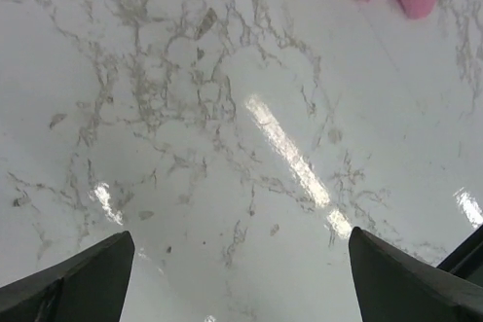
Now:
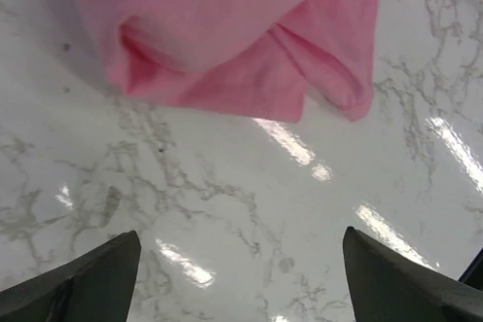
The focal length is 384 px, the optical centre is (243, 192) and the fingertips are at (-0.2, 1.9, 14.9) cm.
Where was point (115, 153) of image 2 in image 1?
out of view
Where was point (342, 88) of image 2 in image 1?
out of view
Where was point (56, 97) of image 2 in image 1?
out of view
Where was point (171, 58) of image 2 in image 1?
out of view
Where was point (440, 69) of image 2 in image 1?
out of view
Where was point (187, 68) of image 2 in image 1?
out of view
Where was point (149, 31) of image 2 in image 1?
out of view
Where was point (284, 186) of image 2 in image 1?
[347, 60]
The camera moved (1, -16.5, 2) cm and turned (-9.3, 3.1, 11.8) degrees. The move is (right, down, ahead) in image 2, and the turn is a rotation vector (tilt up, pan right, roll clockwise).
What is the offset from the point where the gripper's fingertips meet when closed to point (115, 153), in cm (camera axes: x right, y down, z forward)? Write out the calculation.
Match in image 1: out of view, so can't triangulate
Estimated depth ≈ 22.7 cm
Right of the camera = (x − centre x) × depth ÷ focal length = (115 − 243) × 22.7 ÷ 384 = -7.6 cm
Down from the camera = (y − centre y) × depth ÷ focal length = (153 − 192) × 22.7 ÷ 384 = -2.3 cm
From the fingertips = (right, down, depth) − fingertips = (-7.6, -2.3, 22.7) − (-0.2, 1.9, 14.9) = (-7.4, -4.2, 7.8) cm
Would the fingertips close on that exact spot? no
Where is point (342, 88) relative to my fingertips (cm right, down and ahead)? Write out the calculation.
Match in image 1: out of view, so can't triangulate
Estimated depth ≈ 24.0 cm
Right of the camera = (x − centre x) × depth ÷ focal length = (342 − 243) × 24.0 ÷ 384 = 6.2 cm
Down from the camera = (y − centre y) × depth ÷ focal length = (88 − 192) × 24.0 ÷ 384 = -6.5 cm
From the fingertips = (right, down, depth) − fingertips = (6.2, -6.5, 24.0) − (-0.2, 1.9, 14.9) = (6.4, -8.4, 9.1) cm
Would the fingertips close on that exact spot? no
